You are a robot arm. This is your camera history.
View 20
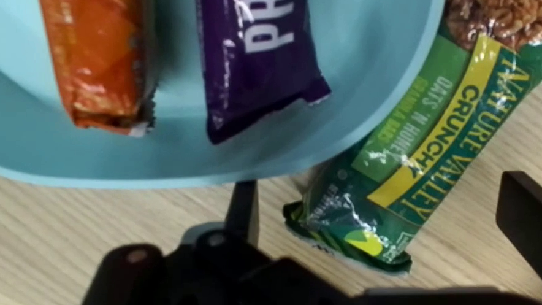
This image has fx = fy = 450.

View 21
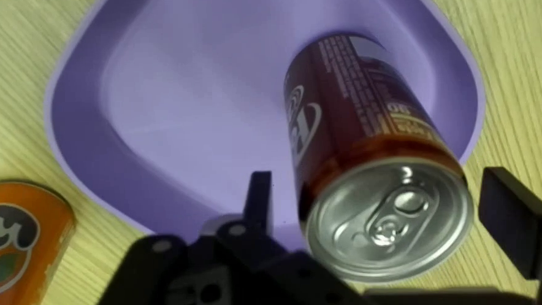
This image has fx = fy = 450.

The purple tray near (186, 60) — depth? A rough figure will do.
0.22 meters

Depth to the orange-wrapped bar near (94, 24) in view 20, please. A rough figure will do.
0.12 meters

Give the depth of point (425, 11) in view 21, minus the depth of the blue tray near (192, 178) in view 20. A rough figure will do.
0.03 meters

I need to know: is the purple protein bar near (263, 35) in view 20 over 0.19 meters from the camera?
no

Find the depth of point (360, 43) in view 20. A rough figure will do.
0.16 meters

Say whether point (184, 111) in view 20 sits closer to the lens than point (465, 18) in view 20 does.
no

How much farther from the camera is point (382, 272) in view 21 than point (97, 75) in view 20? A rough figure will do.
0.03 meters

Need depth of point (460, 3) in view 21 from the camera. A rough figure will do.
0.21 meters

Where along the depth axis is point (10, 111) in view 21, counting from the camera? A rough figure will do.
0.24 meters

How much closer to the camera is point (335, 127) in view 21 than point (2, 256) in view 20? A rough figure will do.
0.06 meters

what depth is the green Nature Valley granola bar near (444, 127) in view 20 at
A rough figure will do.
0.14 meters

